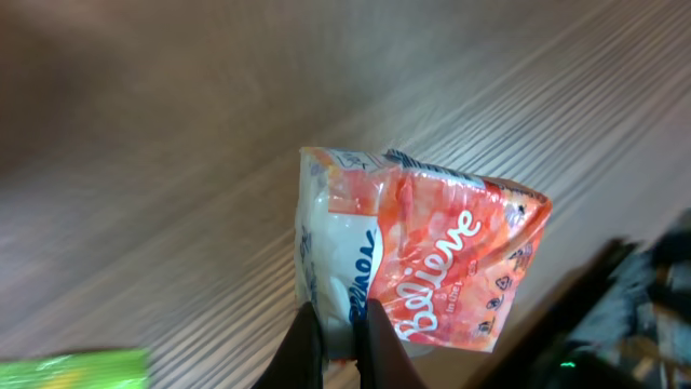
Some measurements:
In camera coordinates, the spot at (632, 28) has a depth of 28 cm.
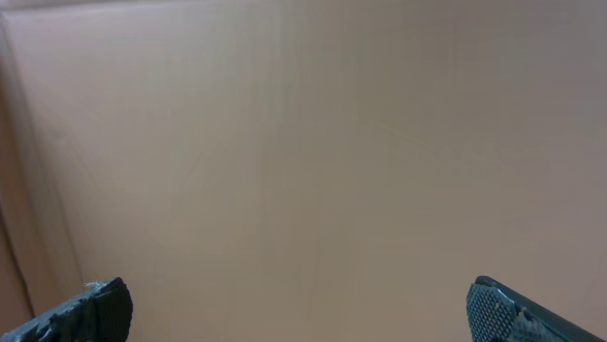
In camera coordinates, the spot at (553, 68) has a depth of 50 cm.
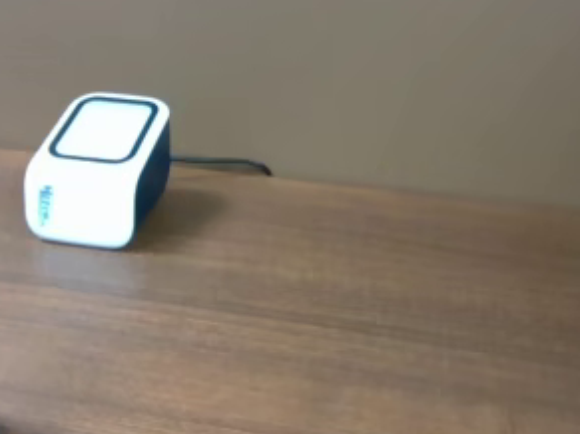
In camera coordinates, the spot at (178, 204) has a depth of 58 cm.
